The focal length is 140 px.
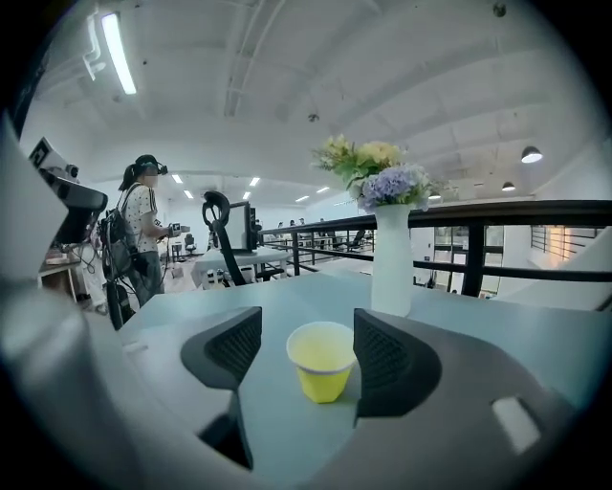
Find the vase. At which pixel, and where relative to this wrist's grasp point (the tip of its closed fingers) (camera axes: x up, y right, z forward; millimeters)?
(391,258), offset (15, 183, 168)

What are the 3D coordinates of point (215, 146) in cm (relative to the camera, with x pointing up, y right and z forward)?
(178.8, -173.6, 220.6)

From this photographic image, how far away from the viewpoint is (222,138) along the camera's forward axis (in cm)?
223.1

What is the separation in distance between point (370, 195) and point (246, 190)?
229.12 inches

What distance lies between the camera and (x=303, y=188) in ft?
17.105

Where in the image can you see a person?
(142,229)

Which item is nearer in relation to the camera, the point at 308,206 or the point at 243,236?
the point at 243,236

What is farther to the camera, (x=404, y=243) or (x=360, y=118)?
(x=360, y=118)

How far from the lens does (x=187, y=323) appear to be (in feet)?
0.812

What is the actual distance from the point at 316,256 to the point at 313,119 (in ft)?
10.261

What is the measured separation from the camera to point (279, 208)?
5.217m

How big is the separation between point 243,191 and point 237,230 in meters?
4.712

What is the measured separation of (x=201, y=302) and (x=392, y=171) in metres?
0.561

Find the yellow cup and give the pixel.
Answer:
(321,360)

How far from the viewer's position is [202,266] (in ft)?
3.140

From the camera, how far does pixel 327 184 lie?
3742 millimetres

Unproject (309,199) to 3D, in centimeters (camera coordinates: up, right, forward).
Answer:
(156.6, 9.6, 538.0)

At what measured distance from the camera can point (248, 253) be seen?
1.340 meters

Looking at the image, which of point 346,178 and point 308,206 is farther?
point 308,206

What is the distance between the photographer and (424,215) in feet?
1.561
